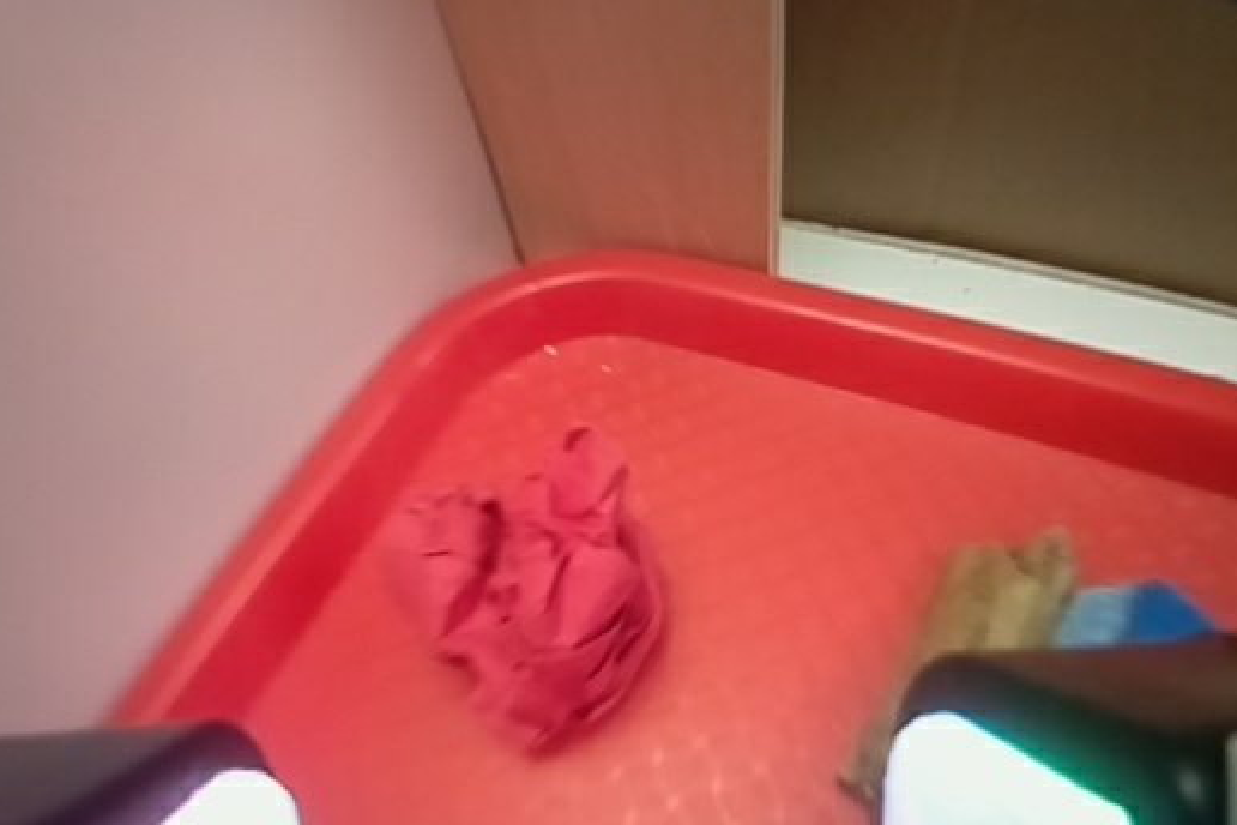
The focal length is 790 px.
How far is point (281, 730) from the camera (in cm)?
16.9
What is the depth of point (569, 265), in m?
0.21
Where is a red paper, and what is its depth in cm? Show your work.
Pixel: (530, 583)
Edge pixels: (499, 496), (595, 719)
Span in pixels = sqrt((595 - 499)**2 + (719 - 496)**2) = 243 px
Real span ~ 4.7 cm
Depth = focal length * real span / span in pixels = 790 * 4.7 / 243 = 15.3 cm
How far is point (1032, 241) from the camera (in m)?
0.21
